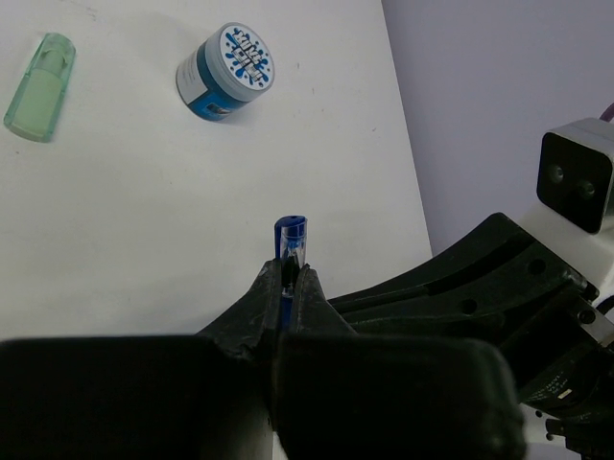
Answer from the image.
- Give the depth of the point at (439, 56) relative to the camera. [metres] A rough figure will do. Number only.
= 0.70
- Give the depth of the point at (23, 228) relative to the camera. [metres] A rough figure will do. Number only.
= 0.25
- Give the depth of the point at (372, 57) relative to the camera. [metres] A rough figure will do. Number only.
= 0.65
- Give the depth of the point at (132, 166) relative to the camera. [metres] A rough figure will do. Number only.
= 0.31
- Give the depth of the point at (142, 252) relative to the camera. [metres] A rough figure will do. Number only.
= 0.30
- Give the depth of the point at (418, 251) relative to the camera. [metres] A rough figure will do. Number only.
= 0.66
